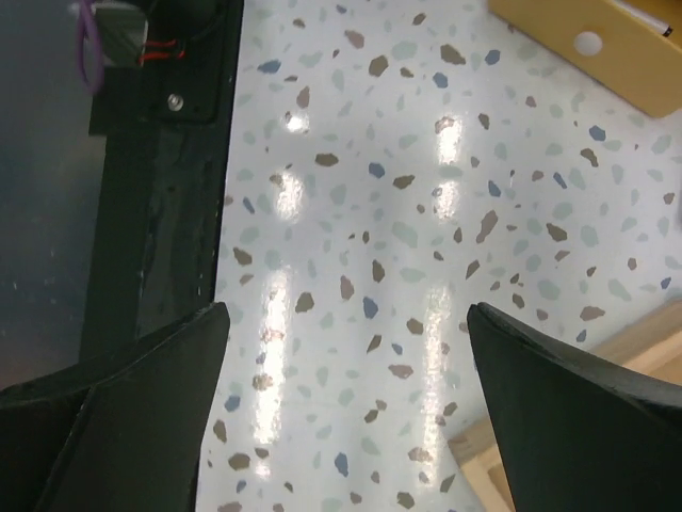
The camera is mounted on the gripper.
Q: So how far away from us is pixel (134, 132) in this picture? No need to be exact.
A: 15 in.
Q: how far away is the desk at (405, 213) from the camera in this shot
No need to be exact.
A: 14 in.
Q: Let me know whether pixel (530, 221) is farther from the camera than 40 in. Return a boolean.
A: False
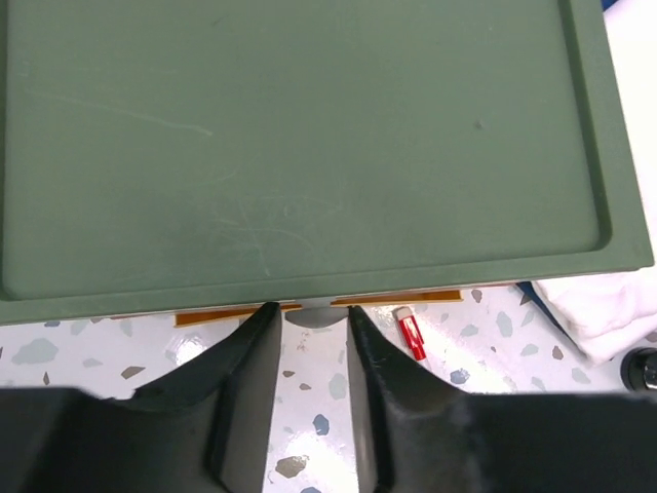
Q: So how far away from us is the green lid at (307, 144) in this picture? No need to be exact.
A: 4 in.
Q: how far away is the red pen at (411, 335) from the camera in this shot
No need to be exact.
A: 12 in.
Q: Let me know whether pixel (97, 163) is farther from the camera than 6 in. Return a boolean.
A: False
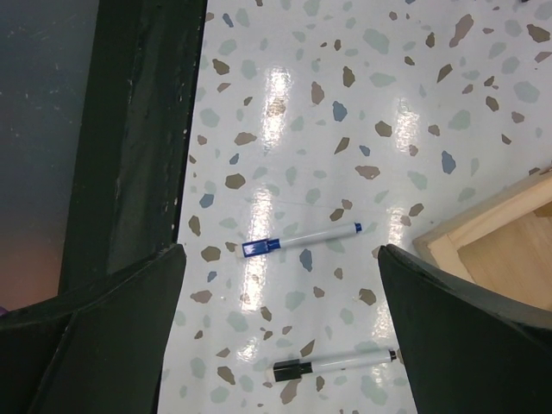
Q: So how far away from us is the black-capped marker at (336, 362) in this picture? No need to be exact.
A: 12 in.
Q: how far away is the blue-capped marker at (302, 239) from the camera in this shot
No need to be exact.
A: 12 in.
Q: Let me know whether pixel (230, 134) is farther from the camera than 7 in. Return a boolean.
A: True
